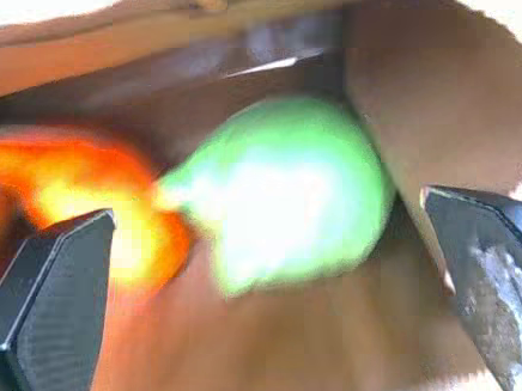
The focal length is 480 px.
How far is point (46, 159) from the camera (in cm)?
17.3
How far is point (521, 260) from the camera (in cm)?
7.1
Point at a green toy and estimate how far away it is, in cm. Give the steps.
Pixel: (290, 190)
Edges: (227, 121), (337, 272)
Apparent size = √((337 − 227)² + (272 − 121)²) = 187 px
True size ≈ 6.6 cm
Depth = focal length × true size / apparent size = 480 × 6.6 / 187 = 16.9 cm
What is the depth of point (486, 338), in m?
0.082
